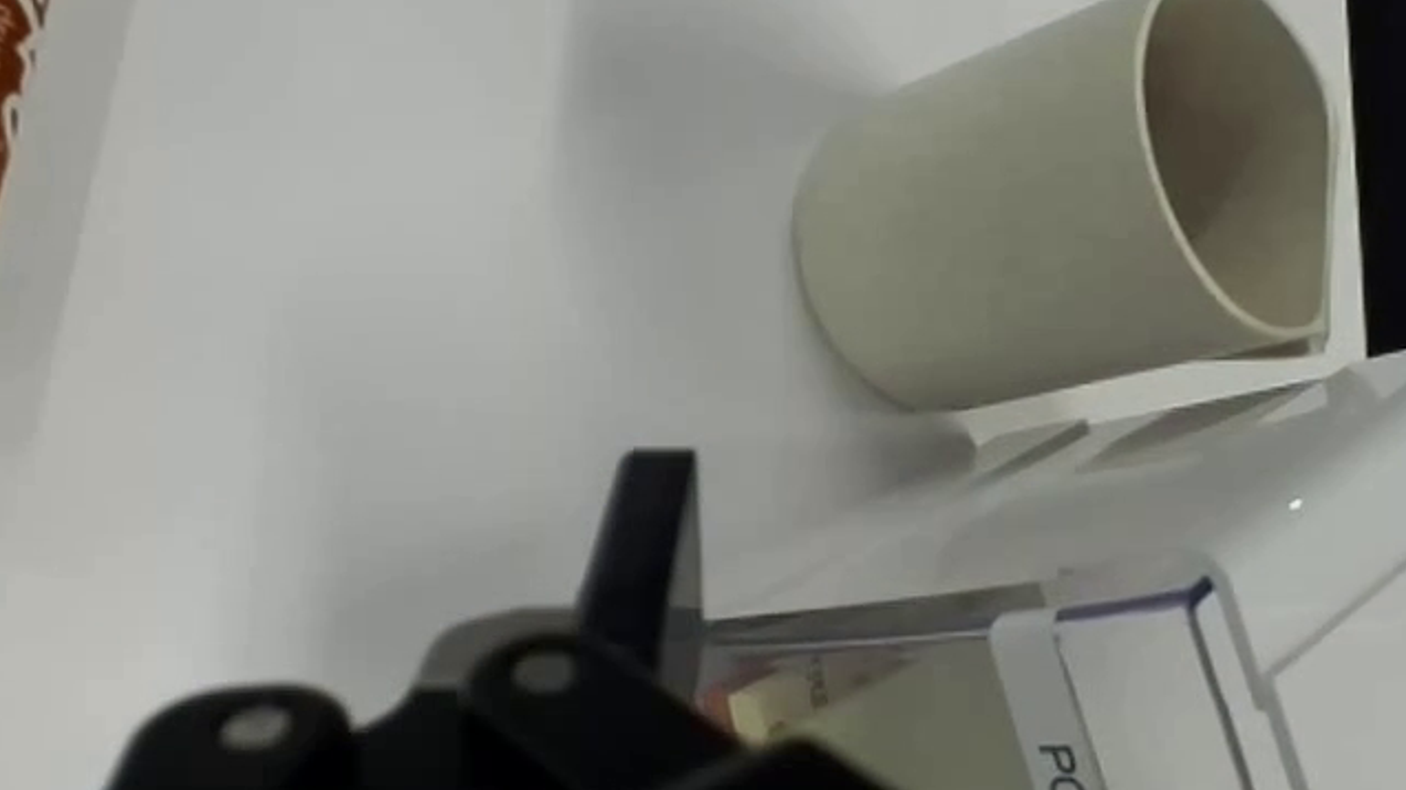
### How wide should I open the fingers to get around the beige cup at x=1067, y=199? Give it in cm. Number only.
7.4

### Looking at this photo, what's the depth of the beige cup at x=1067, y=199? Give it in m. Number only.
0.316

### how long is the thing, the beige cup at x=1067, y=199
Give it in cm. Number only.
12.2

